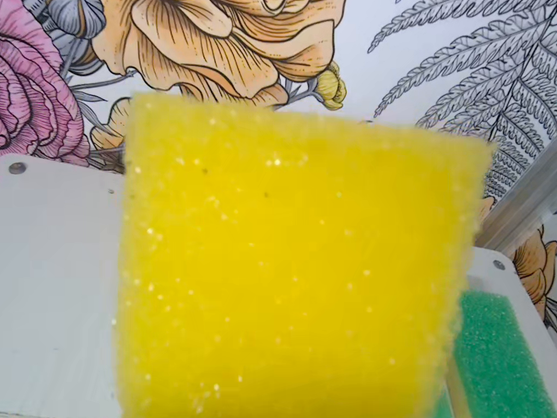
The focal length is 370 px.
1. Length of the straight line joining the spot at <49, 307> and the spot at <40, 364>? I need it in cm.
Approx. 3.7cm
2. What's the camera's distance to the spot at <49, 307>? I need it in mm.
Approx. 234mm
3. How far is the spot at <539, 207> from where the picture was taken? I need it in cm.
Approx. 48.1cm
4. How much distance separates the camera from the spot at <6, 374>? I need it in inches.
Approx. 7.9in
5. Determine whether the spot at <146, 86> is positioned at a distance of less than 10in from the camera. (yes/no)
No
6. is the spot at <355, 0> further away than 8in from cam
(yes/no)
Yes
